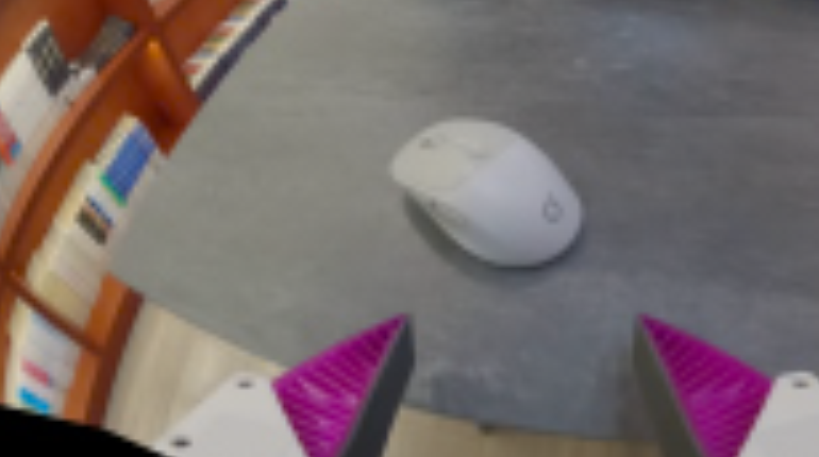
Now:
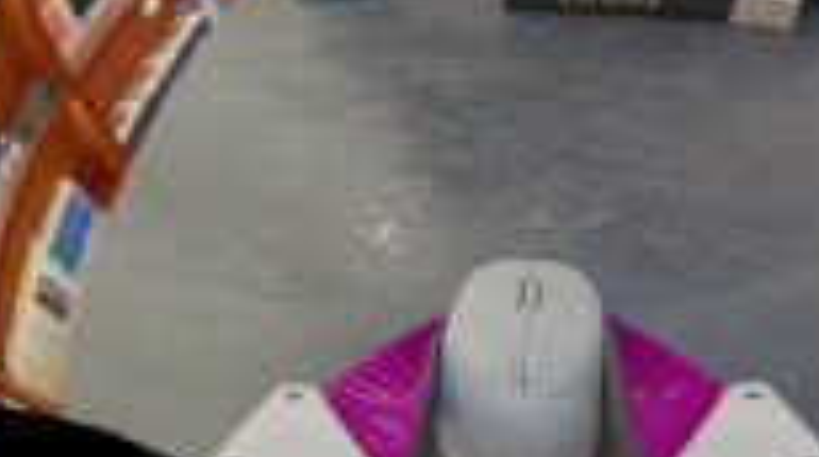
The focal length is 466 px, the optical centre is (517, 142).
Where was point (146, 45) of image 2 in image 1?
[223, 10]
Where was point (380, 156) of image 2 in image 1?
[472, 28]
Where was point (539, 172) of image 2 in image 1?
[583, 42]
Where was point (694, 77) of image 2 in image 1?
[700, 6]
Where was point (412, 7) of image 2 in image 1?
out of view
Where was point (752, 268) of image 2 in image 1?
[730, 110]
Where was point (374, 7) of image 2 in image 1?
out of view
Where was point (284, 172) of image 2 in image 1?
[399, 34]
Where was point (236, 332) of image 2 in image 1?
[348, 119]
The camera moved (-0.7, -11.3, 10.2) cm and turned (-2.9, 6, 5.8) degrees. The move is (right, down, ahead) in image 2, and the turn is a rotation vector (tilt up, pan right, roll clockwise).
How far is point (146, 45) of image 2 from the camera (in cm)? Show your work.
In image 1: (223, 10)
Lens distortion: too large to triangulate
Depth by eye ~ 125.5 cm
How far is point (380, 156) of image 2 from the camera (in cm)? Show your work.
In image 1: (472, 28)
Lens distortion: small
With the camera's turn undone = (472, 28) rotated by (2.9, -6, -5.8) degrees = (408, 8)
Disparity in y = 8 - 156 = -148 px
Pixels from centre = 8 - 142 = -134 px
Depth = (focal length * move down - pixels from centre * move ahead) / disparity = (466 * (-11.3) - (-134) * 10.2) / (-148) = (-5265.8 - (-1366.8)) / (-148) = -3899 / (-148) = 26.3 cm
